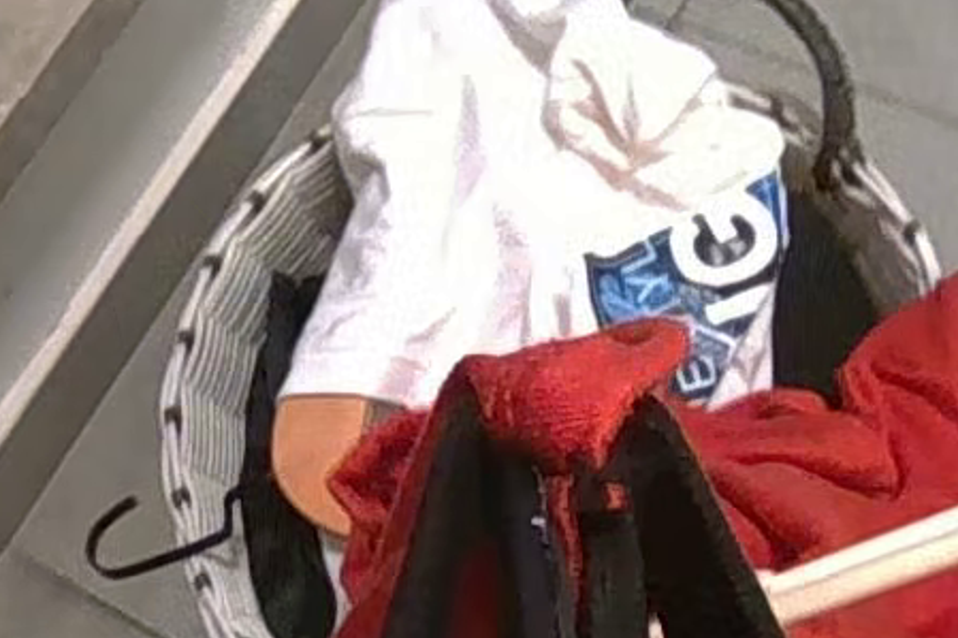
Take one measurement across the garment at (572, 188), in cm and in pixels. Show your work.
Physical span ≈ 21.3 cm
Edge pixels: (340, 158), (787, 216)
Apparent span = sqrt((787 - 340)^2 + (216 - 158)^2) = 451 px
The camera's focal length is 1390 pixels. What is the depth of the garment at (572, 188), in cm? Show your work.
Distance = focal length * physical span / apparent span = 1390 * 21.3 / 451 = 65.6 cm
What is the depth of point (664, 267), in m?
0.638
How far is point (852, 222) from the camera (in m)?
0.649
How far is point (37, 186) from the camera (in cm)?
88.9
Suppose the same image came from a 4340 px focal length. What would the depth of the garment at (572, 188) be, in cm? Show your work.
Distance = focal length * physical span / apparent span = 4340 * 21.3 / 451 = 205.0 cm
